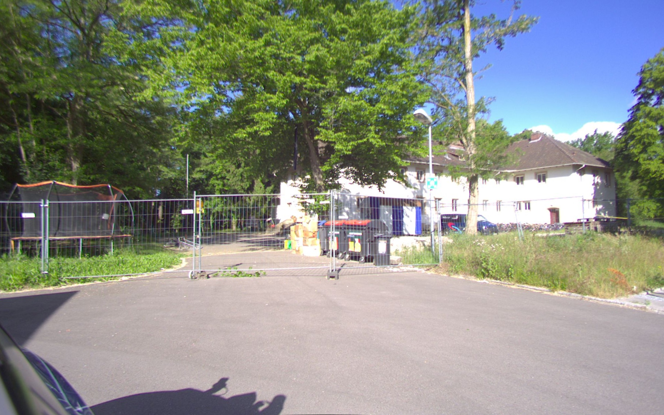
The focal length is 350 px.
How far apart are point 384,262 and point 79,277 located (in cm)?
807

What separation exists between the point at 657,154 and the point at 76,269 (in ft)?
151

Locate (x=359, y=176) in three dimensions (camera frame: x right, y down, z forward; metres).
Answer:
(1.77, -1.58, 18.77)

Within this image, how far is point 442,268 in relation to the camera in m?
9.65

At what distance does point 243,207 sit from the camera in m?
41.4

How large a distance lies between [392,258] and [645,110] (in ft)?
139

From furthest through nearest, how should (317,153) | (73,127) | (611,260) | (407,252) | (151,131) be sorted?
(151,131)
(73,127)
(317,153)
(407,252)
(611,260)

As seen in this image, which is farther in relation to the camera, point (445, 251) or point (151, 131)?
point (151, 131)

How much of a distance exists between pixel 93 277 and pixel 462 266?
947cm

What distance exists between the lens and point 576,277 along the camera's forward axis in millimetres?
6724

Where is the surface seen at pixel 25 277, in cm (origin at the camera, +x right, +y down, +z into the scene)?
(-674, 156, 771)

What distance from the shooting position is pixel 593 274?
7.46 metres

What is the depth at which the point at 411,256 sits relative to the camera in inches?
452

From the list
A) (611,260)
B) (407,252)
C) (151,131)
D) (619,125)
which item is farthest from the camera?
(619,125)

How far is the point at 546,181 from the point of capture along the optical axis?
1618 inches

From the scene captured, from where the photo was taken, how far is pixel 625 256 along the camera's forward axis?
7.89 meters

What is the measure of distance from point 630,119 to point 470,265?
42.6 metres

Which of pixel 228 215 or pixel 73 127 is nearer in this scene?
pixel 73 127

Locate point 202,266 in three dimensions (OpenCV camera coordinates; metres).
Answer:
(-4.03, 1.89, 11.21)

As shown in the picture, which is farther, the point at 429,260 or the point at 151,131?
the point at 151,131

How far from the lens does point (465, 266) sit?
9120 millimetres

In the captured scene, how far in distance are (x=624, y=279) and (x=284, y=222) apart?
1338 inches

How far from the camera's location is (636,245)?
9.12 m
